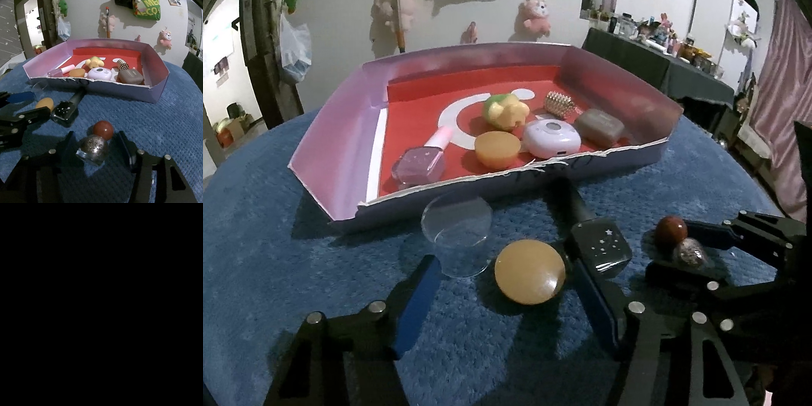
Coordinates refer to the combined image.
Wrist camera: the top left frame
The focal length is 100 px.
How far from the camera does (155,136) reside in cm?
11.8

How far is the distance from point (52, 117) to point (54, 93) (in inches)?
3.11

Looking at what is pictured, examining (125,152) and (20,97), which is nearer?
(125,152)

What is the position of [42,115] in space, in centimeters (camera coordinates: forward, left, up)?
(11.9, 8.6, -1.9)

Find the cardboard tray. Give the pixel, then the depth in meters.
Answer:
(157, 93), 0.143 meters

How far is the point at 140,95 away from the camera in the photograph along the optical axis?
0.503 ft

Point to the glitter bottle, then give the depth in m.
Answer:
(94, 149), 0.082 m

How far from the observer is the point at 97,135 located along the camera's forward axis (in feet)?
0.340

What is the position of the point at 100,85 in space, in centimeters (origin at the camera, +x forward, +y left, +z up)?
(15.8, 0.1, 2.7)

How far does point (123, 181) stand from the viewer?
8.1 centimetres

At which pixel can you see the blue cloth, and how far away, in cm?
[174, 125], 12.7 cm

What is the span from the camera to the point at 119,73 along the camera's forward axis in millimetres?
204

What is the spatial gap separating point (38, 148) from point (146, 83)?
246 millimetres

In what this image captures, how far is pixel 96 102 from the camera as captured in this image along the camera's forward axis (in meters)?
0.167

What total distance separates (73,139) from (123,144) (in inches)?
2.28

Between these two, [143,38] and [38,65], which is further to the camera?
[143,38]

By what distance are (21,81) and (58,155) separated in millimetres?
340

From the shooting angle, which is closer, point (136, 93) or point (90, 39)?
point (136, 93)

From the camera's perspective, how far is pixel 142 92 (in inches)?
5.79

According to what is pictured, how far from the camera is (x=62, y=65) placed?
0.961ft
